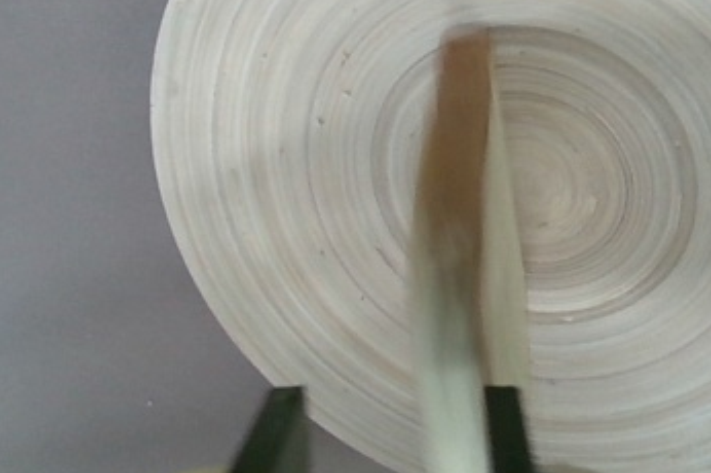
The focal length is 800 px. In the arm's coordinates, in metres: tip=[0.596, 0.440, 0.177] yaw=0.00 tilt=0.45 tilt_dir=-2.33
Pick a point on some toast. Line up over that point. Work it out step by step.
Toast: pixel (459, 260)
Where the gripper would land: (431, 351)
Error right in the image ≈ 0.004 m
Error up in the image ≈ 0.020 m
Image right, in the arm's axes = (cos(yaw), sin(yaw)) = (cos(0.00), sin(0.00)) = (1.000, 0.000)
Image up, in the arm's axes = (-sin(yaw), cos(yaw)) = (0.000, 1.000)
Move = error right × image right + error up × image up = 0.004 × (1.000, 0.000) + 0.020 × (0.000, 1.000) = (0.004, 0.020) m
New position = tip + move = (0.596, 0.440) + (0.004, 0.020) = (0.600, 0.460) m
Distance to move = √(0.004² + 0.020²) = 0.02040 m
Already lined up (within 0.02 m)? 0.02040 ≥ 0.02, so no
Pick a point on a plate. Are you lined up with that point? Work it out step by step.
Plate: pixel (709, 155)
Where the gripper would land: (431, 351)
Error right in the image ≈ 0.061 m
Error up in the image ≈ -0.005 m, ignoring height (the point only appears above the landing spot because of the viewpoint)
Image right, in the arm's axes = (cos(yaw), sin(yaw)) = (cos(0.00), sin(0.00)) = (1.000, 0.000)
Image up, in the arm's axes = (-sin(yaw), cos(yaw)) = (0.000, 1.000)
Move = error right × image right + error up × image up = 0.061 × (1.000, 0.000) + (-0.005) × (0.000, 1.000) = (0.061, -0.005) m
New position = tip + move = (0.596, 0.440) + (0.061, -0.005) = (0.657, 0.435) m
Distance to move = √(0.061² + (-0.005)²) = 0.061 m
Lined up (within 0.02 m)? 0.061 ≥ 0.02, so no
